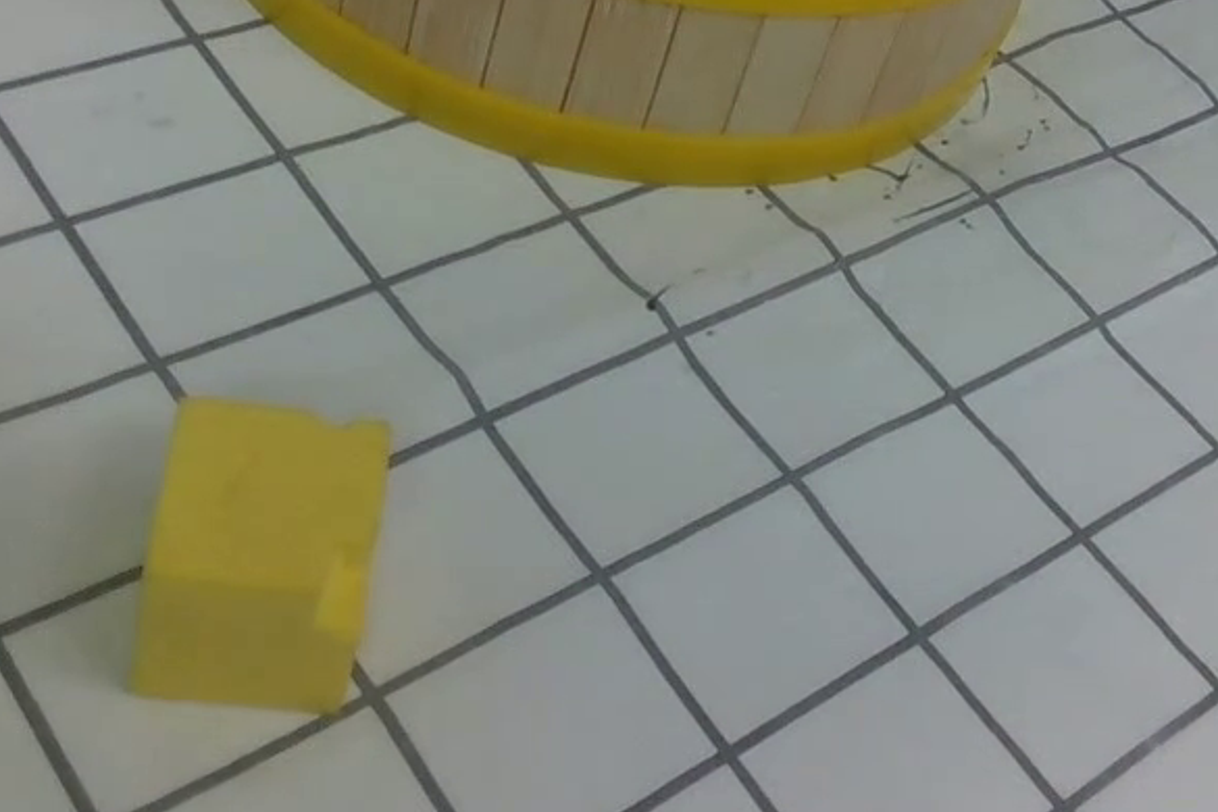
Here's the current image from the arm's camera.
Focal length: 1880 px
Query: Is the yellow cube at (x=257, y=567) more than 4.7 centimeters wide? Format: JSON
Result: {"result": false}
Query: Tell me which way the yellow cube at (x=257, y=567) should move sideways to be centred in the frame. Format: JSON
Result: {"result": "right"}
